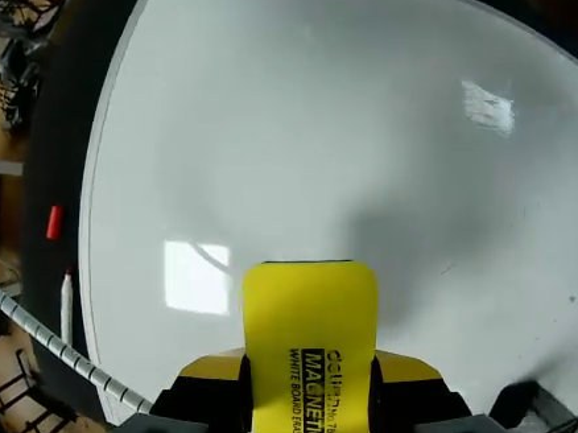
Please tell me whether the spot at pixel (214, 137) or the eraser @ (310, 366) is farther from the camera. The spot at pixel (214, 137)
The eraser @ (310, 366) to the spot at pixel (214, 137), how far (mm)? Approximately 190 mm
The spot at pixel (490, 60) — depth (mm)? Approximately 196 mm
